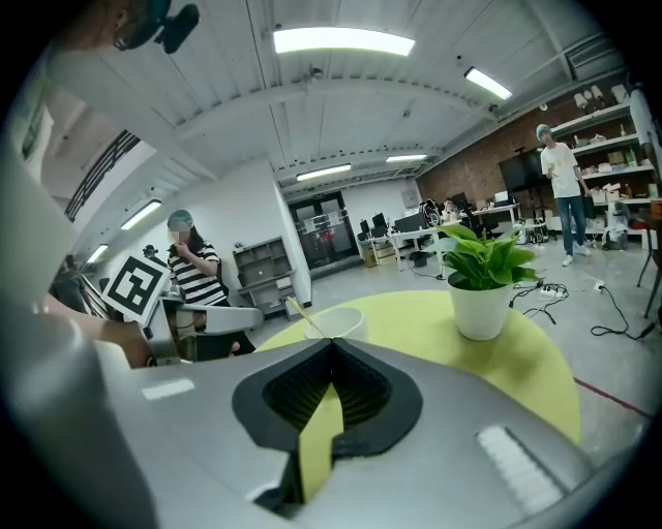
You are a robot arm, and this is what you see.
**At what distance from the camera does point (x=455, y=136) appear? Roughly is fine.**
Approx. 2.7 m

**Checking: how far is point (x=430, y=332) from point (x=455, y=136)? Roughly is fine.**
Approx. 5.1 m

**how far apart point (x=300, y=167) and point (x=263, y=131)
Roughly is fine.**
Approx. 1.4 m

